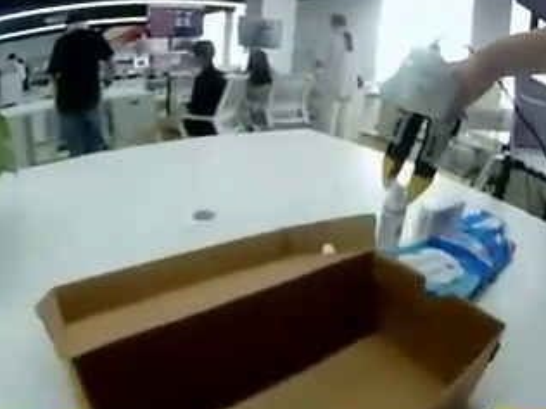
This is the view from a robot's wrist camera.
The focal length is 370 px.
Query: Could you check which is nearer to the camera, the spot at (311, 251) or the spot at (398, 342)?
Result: the spot at (398, 342)
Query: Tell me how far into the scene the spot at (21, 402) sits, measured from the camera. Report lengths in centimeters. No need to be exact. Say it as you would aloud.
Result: twenty-three centimetres
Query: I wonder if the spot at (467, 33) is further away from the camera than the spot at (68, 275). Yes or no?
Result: yes
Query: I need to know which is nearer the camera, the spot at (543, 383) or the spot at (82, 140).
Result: the spot at (543, 383)
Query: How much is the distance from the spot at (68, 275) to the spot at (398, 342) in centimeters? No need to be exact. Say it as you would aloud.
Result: forty-two centimetres
